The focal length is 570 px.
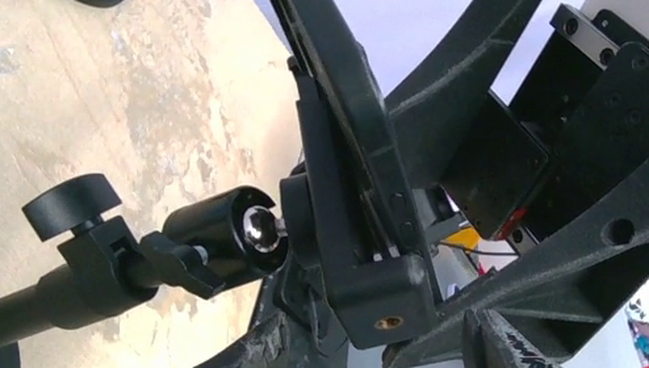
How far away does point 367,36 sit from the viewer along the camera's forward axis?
2.457ft

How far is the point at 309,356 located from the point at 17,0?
335 mm

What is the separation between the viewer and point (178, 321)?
402 mm

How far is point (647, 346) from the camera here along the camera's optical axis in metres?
2.615

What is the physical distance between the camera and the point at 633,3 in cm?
19.0

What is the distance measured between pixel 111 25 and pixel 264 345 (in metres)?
0.401

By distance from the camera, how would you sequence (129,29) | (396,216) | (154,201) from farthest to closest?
1. (129,29)
2. (154,201)
3. (396,216)

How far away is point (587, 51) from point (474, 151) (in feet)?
0.197

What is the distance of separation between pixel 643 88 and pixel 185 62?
424 mm

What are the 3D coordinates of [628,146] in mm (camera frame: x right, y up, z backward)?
(103, 13, -180)

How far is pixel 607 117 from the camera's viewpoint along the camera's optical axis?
7.31 inches

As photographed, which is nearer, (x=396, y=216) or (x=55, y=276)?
(x=396, y=216)

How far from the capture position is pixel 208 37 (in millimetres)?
575

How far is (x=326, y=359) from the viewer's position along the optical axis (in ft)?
1.696

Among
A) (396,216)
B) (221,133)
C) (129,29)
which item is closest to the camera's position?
(396,216)

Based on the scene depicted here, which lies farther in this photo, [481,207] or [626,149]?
[481,207]

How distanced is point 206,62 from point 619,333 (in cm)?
277.7

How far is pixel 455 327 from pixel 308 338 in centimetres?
36.0

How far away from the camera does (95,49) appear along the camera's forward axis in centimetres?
43.8

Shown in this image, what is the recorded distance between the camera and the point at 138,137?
0.440m

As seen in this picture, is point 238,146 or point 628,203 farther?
point 238,146

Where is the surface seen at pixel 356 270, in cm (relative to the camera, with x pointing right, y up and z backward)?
(0.8, -2.0, -13.0)

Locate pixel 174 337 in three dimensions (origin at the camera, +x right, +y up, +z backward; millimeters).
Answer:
(-100, -104, -394)
